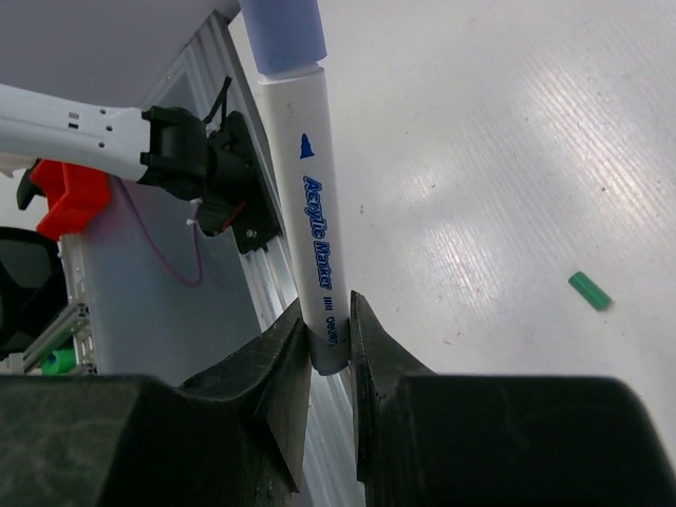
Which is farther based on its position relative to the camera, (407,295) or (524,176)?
(407,295)

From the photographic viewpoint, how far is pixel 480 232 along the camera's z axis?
0.37 meters

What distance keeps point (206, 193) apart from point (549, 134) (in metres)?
0.37

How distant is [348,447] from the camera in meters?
0.42

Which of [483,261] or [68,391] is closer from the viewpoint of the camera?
[68,391]

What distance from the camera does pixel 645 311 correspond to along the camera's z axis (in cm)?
29.6

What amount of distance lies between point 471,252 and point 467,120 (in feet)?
0.41

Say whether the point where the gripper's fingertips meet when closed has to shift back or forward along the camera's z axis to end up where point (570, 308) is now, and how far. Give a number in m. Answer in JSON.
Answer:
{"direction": "forward", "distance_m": 0.175}

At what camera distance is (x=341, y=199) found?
46.7cm

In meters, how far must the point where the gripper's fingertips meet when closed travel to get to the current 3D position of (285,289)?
0.36

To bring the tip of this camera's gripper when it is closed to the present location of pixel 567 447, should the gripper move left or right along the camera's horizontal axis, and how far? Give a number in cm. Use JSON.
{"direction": "right", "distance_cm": 2.2}

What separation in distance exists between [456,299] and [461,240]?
54 mm

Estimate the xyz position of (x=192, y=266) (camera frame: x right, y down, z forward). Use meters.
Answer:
(-0.225, 0.022, 0.608)

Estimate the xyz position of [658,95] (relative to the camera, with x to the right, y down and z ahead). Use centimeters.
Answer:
(23.2, -11.6, 30.5)

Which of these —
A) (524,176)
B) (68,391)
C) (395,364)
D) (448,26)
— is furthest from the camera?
(448,26)

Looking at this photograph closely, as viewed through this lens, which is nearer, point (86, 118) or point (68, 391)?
point (68, 391)

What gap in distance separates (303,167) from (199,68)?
665 mm

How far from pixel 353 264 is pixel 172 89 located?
0.48 metres

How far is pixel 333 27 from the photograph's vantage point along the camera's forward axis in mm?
503

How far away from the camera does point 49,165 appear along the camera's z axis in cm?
77.7

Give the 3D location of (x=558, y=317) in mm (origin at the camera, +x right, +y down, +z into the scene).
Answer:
(168, 52, 328)

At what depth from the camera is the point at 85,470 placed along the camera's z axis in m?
0.03

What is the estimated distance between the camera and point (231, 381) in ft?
0.24

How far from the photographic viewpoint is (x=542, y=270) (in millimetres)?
339

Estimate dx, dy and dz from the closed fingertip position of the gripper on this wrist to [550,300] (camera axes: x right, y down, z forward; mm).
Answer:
(170, 21, 183)

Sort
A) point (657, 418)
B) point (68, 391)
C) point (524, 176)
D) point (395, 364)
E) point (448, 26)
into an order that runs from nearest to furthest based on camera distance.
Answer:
point (68, 391) < point (395, 364) < point (657, 418) < point (524, 176) < point (448, 26)

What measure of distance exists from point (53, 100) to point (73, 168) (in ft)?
1.36
